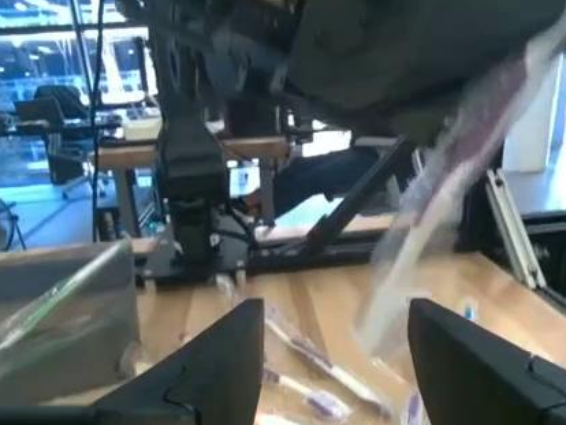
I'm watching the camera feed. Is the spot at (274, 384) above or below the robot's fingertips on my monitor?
below
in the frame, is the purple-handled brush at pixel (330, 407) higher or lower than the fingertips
lower
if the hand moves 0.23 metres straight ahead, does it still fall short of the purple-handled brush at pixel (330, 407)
no
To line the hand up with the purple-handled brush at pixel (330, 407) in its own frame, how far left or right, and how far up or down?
right: 0.008 metres / down: 0.162 metres
